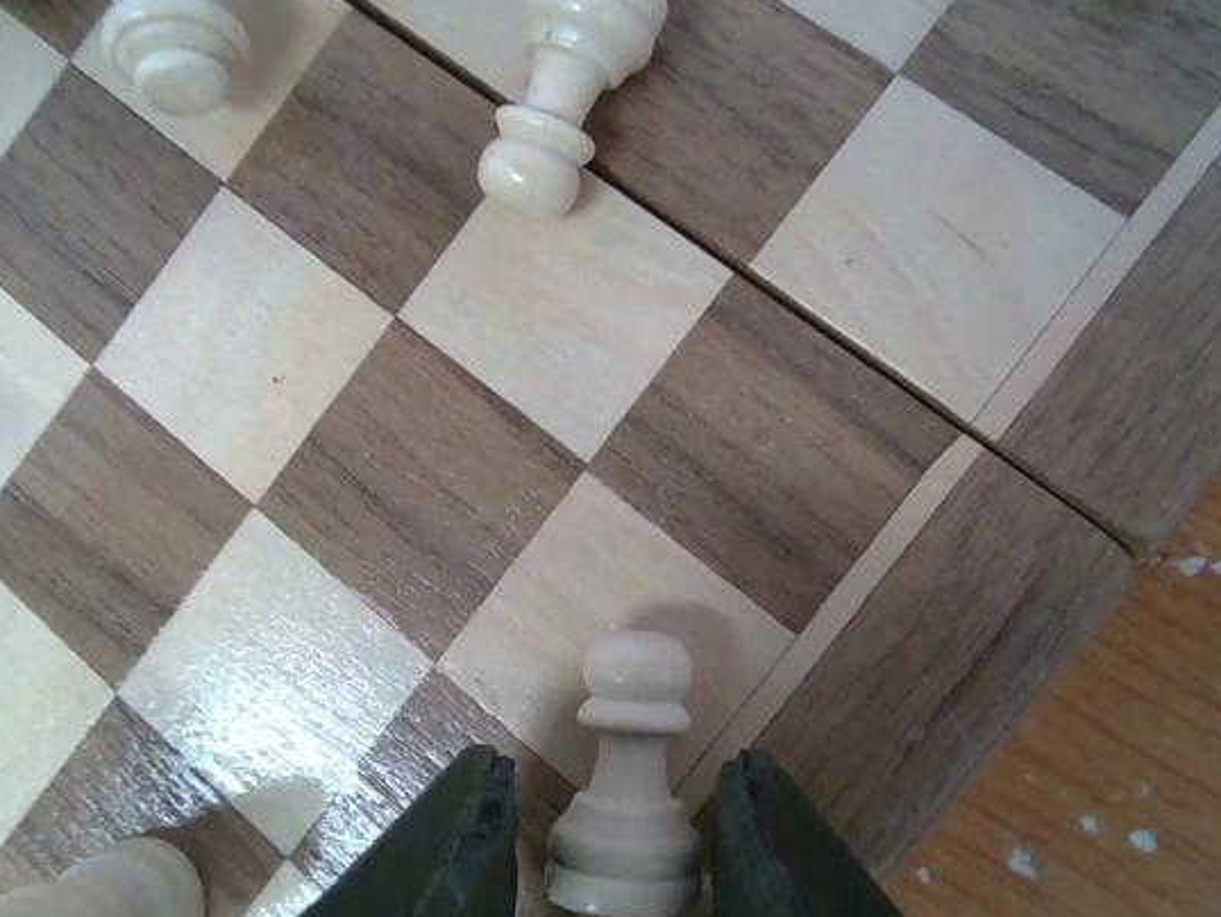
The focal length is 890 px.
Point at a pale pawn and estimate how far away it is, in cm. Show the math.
Position in the image: (175, 37)
Edge pixels: (103, 32), (237, 19)
Size in pixels = sqrt((237 - 103)**2 + (32 - 19)**2) = 135 px
Real size ~ 1.4 cm
Distance from the camera = focal length * real size / size in pixels = 890 * 1.4 / 135 = 9.2 cm
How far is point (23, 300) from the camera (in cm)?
11.8
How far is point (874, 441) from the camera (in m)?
0.099
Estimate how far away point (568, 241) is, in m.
0.107
